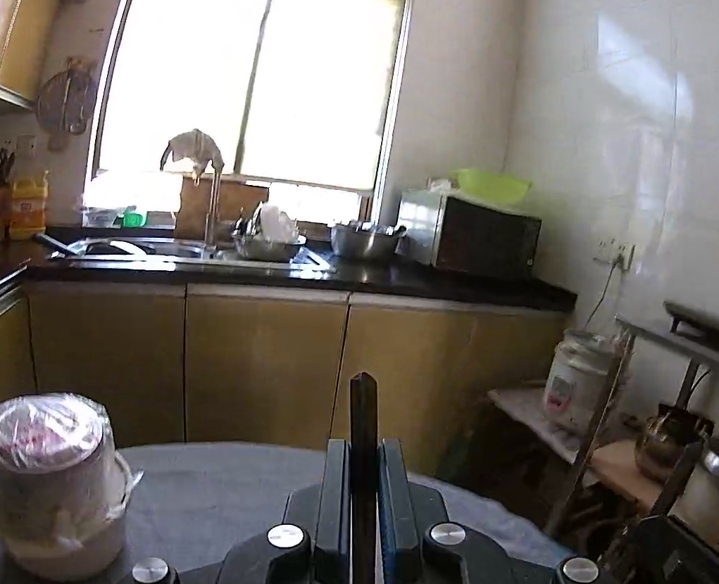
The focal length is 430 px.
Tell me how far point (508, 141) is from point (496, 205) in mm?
620

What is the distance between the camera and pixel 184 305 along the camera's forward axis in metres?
1.007

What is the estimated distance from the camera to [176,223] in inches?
56.64

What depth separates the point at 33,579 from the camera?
0.272 m

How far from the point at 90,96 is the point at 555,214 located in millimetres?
1811

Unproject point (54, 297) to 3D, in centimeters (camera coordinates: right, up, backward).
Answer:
(-74.8, 0.7, -87.5)

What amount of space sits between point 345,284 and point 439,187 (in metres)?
0.558

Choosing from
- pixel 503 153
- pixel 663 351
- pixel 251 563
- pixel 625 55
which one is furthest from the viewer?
pixel 503 153

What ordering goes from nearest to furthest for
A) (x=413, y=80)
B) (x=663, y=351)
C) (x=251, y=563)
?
(x=251, y=563), (x=663, y=351), (x=413, y=80)

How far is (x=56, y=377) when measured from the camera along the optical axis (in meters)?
0.904

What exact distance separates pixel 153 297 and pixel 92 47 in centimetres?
107.1

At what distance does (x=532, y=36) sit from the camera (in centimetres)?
169.3

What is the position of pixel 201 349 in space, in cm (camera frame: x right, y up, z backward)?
(-40.2, -14.0, -104.1)

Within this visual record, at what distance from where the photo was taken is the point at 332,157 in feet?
5.581

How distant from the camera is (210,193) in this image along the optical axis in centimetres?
140.1

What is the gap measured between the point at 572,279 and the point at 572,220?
0.748 feet

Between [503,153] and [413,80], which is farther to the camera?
[503,153]

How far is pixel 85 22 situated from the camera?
1.140 meters

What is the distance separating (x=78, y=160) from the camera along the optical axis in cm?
128.2

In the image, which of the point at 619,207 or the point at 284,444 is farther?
the point at 619,207

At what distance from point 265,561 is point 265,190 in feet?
5.354

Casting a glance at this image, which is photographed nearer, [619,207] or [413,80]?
[619,207]

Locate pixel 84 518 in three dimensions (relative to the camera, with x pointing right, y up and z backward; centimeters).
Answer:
(-24.7, -19.3, -28.8)
